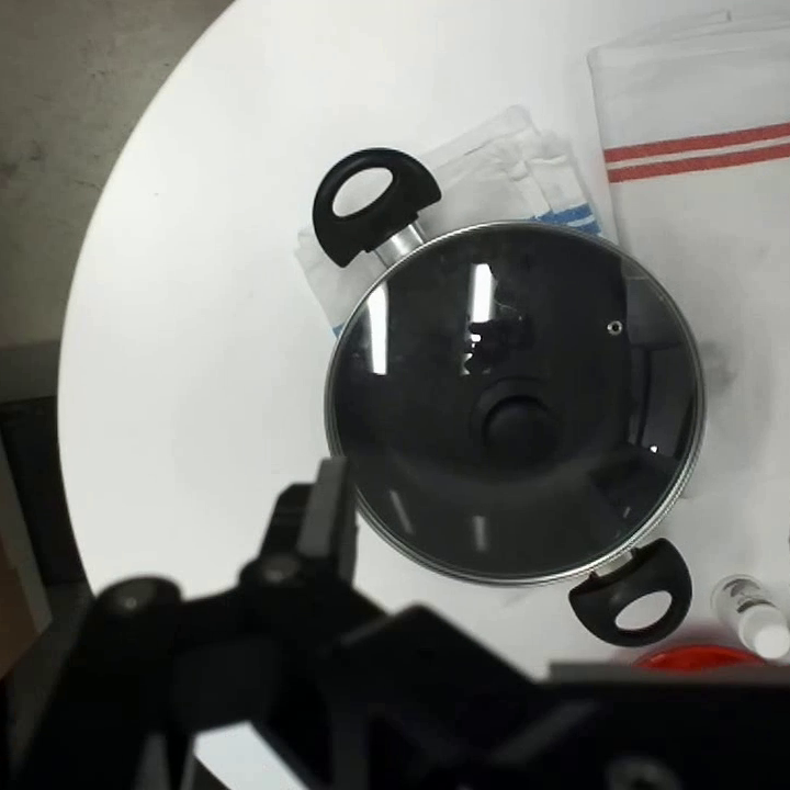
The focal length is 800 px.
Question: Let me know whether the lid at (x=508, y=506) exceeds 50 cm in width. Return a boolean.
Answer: false

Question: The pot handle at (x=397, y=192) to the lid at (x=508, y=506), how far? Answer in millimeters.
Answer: The distance of the pot handle at (x=397, y=192) from the lid at (x=508, y=506) is about 225 mm.

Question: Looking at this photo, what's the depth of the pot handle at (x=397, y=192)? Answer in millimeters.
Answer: The depth of the pot handle at (x=397, y=192) is 510 mm.

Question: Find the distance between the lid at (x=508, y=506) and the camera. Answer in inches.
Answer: The lid at (x=508, y=506) lies at roughly 22.1 in from the camera.

